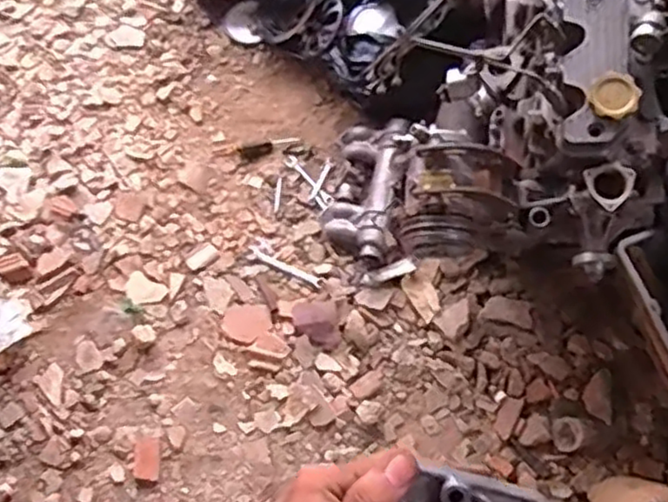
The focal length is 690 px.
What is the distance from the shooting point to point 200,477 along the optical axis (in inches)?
55.13

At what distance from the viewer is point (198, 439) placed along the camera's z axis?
143.1 cm

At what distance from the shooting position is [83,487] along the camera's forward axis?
140.2cm

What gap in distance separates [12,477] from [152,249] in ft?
1.827

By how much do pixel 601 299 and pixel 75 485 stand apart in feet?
3.912

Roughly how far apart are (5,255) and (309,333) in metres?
0.712

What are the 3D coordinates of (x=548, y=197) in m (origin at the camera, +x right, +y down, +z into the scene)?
(0.361, -0.091, 1.144)

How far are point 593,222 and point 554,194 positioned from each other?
0.081 meters

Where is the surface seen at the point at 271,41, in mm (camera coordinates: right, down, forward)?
(-161, -544, 1809)

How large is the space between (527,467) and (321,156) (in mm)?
863

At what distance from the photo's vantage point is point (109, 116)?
174.3cm

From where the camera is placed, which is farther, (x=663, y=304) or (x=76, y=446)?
(x=76, y=446)

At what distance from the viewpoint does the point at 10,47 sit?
180.5 cm

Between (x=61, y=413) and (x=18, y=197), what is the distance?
1.731ft

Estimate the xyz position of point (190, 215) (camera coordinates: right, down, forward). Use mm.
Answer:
(-338, -84, 1642)

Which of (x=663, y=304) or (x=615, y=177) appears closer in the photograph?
(x=615, y=177)

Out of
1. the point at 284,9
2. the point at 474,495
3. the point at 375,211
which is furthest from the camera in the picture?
the point at 284,9

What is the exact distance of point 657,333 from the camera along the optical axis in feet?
4.401

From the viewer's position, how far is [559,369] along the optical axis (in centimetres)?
148.6

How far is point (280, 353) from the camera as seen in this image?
59.27 inches

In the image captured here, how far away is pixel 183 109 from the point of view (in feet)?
5.768

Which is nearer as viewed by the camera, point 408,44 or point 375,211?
point 408,44

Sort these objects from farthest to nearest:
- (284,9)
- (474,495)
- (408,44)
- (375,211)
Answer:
(284,9) > (375,211) > (408,44) > (474,495)
